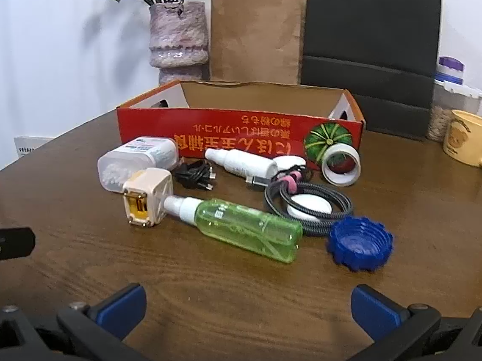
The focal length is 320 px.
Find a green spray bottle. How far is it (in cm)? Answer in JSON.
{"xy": [247, 228], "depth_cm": 24.3}
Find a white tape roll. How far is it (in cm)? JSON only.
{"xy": [349, 178], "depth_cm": 35.6}
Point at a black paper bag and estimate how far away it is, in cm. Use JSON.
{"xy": [372, 20], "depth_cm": 45.7}
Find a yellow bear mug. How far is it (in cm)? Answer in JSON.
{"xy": [473, 140], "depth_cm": 42.6}
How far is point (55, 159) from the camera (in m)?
0.430
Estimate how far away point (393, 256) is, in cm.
25.4
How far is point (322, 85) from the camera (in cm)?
54.9
